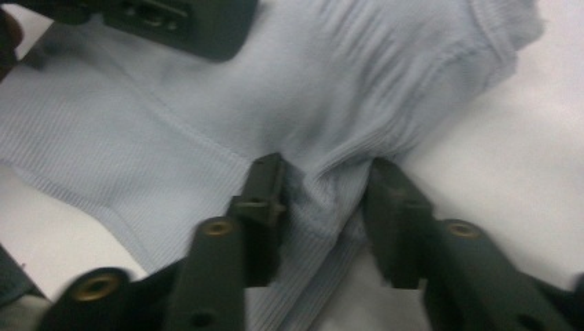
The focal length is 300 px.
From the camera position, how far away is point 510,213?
0.101 meters

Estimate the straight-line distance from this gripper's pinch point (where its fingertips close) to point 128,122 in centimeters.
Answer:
8.4

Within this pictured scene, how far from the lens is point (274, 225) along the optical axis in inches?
2.87

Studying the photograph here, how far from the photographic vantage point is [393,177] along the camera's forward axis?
82 mm

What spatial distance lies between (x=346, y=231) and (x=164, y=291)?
0.174 feet

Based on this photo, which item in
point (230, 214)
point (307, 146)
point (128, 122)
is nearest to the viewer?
point (230, 214)

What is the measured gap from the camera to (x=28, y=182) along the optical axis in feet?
0.446

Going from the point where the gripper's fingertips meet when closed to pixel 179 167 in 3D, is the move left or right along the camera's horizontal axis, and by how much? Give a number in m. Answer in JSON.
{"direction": "left", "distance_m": 0.052}

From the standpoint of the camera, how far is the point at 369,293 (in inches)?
4.05

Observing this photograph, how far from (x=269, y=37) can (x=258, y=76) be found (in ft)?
0.052

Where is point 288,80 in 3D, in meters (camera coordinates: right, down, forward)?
(-0.001, -0.030, 0.107)

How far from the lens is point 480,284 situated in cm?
5.1

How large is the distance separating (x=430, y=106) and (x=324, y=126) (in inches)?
1.23

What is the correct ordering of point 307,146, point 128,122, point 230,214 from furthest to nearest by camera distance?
point 128,122
point 307,146
point 230,214

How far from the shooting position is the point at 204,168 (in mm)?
110

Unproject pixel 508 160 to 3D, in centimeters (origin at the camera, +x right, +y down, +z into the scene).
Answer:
(7.7, -0.2, 10.5)

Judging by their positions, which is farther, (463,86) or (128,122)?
(128,122)

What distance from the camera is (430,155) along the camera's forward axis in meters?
0.111

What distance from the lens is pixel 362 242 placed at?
0.090 meters

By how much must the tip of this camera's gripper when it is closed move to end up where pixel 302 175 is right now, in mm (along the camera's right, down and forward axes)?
(-5, -3, -17)

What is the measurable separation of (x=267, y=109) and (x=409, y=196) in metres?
0.050

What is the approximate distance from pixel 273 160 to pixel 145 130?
6.3cm

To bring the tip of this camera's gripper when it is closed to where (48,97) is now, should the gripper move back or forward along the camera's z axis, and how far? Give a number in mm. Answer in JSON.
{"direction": "forward", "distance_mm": 25}

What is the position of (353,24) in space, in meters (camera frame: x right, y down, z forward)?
(0.018, -0.042, 0.089)

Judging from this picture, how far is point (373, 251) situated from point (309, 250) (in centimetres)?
1.9

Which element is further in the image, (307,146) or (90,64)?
(90,64)

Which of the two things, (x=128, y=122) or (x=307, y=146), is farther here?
(x=128, y=122)
